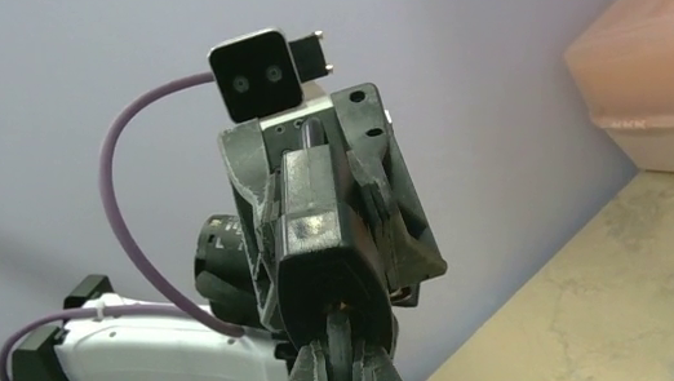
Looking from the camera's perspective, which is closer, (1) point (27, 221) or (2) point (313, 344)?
(2) point (313, 344)

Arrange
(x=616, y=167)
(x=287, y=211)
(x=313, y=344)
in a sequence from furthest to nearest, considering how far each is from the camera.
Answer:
1. (x=616, y=167)
2. (x=287, y=211)
3. (x=313, y=344)

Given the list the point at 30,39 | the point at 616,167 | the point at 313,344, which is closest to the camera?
the point at 313,344

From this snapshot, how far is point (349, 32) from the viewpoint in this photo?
0.721 meters

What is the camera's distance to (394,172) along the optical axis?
236mm

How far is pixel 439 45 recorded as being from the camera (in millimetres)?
744

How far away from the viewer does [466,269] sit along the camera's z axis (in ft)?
2.618

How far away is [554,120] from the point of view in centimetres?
78.8

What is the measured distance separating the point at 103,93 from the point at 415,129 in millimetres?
387

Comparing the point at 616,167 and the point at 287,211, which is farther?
the point at 616,167

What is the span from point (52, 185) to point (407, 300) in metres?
0.570

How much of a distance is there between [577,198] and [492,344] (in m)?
0.256

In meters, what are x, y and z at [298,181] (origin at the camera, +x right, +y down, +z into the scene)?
(-0.010, -0.002, 0.157)

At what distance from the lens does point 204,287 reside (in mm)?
346

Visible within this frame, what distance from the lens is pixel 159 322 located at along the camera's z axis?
405 millimetres

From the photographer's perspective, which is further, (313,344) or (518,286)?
(518,286)

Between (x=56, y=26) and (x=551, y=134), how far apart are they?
64.4 cm

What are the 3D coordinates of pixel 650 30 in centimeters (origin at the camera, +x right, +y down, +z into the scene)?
(33.5, -17.1, 59.9)

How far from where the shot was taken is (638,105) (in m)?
0.667

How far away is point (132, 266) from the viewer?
0.708m

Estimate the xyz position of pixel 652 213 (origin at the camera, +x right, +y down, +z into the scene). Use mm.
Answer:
(405, 30, 702)

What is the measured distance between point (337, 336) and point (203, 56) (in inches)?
24.28

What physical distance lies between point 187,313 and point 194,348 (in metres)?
0.028
